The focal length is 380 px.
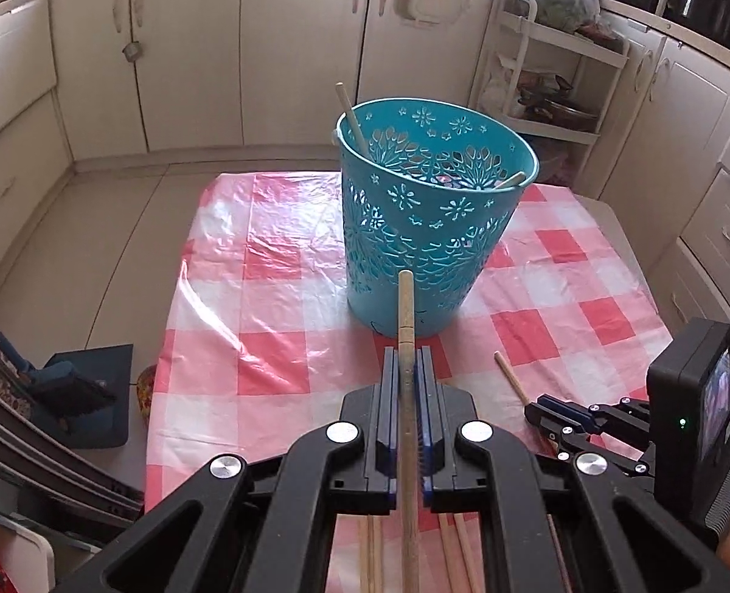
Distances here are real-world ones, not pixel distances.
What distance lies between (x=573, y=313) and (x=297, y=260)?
282mm

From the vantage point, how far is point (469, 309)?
0.337 metres

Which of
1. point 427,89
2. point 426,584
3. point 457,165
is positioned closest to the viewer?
point 426,584

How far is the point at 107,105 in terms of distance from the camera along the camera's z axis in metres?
0.937

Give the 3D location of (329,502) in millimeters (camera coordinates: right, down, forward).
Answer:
(-8, 42, 67)

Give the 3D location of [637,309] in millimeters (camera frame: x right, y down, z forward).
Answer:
(309, 22, 345)

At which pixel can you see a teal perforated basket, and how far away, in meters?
(434,208), 0.193 meters

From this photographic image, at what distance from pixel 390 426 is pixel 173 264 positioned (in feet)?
3.211

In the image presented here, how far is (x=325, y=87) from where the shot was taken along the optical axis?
1.029 meters

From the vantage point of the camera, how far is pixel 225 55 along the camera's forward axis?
2.962ft

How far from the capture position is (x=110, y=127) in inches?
39.54

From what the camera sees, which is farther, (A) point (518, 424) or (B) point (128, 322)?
(B) point (128, 322)

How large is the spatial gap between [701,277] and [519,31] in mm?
779

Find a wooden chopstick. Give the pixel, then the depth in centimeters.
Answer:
(405,306), 13.6 centimeters

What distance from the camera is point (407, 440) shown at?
0.386ft

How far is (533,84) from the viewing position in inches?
36.67

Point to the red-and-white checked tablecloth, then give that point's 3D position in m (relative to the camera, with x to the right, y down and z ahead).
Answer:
[281,294], at (-0.074, -0.002, 0.328)

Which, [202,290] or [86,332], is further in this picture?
[86,332]

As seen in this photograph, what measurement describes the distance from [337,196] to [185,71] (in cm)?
92.7

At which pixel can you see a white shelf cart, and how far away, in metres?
(550, 69), 0.946 metres

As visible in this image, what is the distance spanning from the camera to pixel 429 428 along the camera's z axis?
0.086 meters
